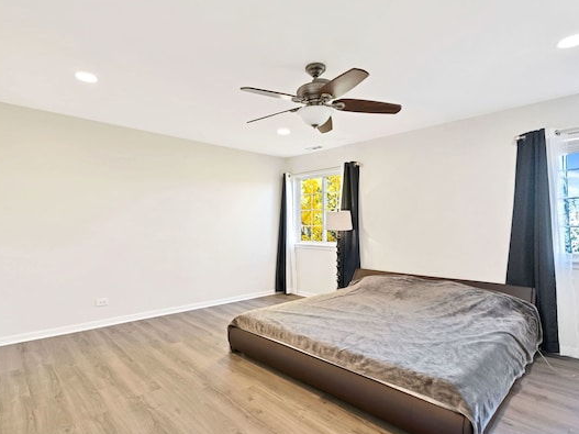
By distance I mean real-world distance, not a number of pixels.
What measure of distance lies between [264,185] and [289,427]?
4.35 metres

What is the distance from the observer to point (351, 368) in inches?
92.7

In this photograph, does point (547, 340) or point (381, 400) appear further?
point (547, 340)

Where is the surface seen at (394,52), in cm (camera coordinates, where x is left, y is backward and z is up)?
(-77, -248, 121)

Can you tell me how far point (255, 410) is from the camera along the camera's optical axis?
2.27 m

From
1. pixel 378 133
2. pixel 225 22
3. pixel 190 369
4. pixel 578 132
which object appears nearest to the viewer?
pixel 225 22

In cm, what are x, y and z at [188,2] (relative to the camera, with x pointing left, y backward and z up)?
(59, -187, 124)

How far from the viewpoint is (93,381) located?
8.43 feet

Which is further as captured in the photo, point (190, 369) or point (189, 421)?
point (190, 369)

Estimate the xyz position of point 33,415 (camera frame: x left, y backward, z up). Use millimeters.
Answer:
(1762, -2082, -1368)

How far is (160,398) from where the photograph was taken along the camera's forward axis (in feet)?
7.77

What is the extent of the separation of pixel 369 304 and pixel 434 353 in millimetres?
1245

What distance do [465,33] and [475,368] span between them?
2.20 m

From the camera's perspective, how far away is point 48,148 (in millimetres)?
3592

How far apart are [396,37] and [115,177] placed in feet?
11.8

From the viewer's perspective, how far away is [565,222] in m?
3.47

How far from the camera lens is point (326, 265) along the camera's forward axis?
5.57 m

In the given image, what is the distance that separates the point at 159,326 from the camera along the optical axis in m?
4.00

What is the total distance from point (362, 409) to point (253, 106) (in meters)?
2.92

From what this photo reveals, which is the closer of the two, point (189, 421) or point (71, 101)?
point (189, 421)

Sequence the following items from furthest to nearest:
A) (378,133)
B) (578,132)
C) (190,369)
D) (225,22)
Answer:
(378,133) → (578,132) → (190,369) → (225,22)

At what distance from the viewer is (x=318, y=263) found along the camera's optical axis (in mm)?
5706

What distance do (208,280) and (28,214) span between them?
2.54 meters
